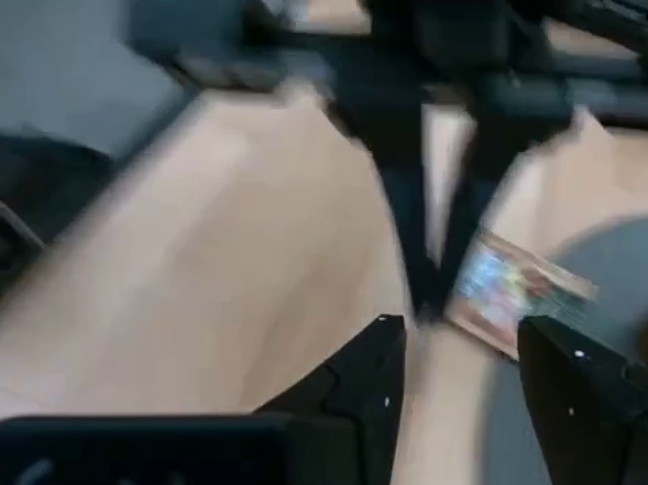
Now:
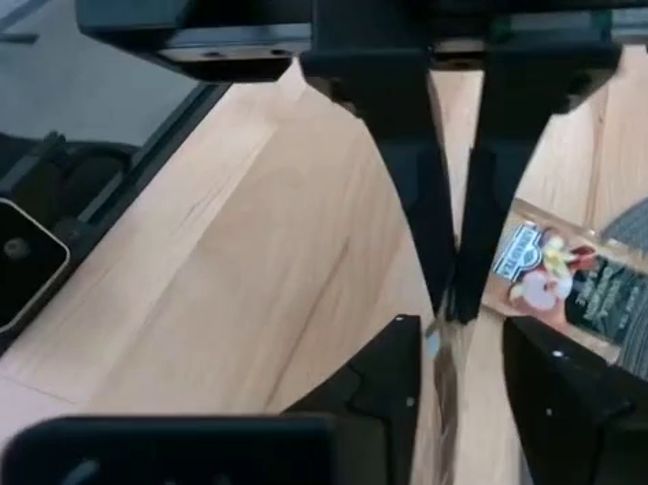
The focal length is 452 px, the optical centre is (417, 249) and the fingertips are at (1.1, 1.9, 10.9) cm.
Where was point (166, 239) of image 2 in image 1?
[138, 243]
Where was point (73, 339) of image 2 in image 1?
[36, 338]
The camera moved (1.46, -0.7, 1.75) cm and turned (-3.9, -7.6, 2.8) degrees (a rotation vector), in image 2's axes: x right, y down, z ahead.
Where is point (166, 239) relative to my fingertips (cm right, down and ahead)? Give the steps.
In image 1: (138, 243)
Lens distortion: small
Without the rotation = (138, 243) rotated by (3.9, 7.6, -2.8) degrees = (214, 225)
Disparity in x = 214 - 166 = 48 px
Pixels from centre = 214 - 417 = -203 px
Depth = (focal length × move right - pixels from centre × move ahead) / disparity = (452 × 1.46 - (-203) × 1.75) / 48 = (659.92 - (-355.25)) / 48 = 1015.17 / 48 = 21.1 cm
Right of the camera = (x - centre x) × depth / focal length = (166 - 417) × 21.1 / 452 = -11.7 cm
Down from the camera = (y - centre y) × depth / focal length = (239 - 249) × 21.1 / 452 = -0.5 cm
Offset = (right, down, depth) - fingertips = (-11.7, -0.5, 21.1) - (1.1, 1.9, 10.9) = (-12.8, -2.4, 10.2) cm
Is that point where the fingertips would close? no
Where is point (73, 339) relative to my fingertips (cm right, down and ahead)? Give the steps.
In image 1: (36, 338)
Lens distortion: small
Without the rotation = (36, 338) rotated by (3.9, 7.6, -2.8) degrees = (136, 315)
Disparity in x = 136 - 73 = 63 px
Pixels from centre = 136 - 417 = -281 px
Depth = (focal length × move right - pixels from centre × move ahead) / disparity = (452 × 1.46 - (-281) × 1.75) / 63 = (659.92 - (-491.75)) / 63 = 1151.67 / 63 = 18.3 cm
Right of the camera ≈ -14.1 cm
Down from the camera ≈ 3.7 cm
Offset = (right, down, depth) - fingertips = (-14.1, 3.7, 18.3) - (1.1, 1.9, 10.9) = (-15.2, 1.8, 7.4) cm
Is that point where the fingertips would close? no
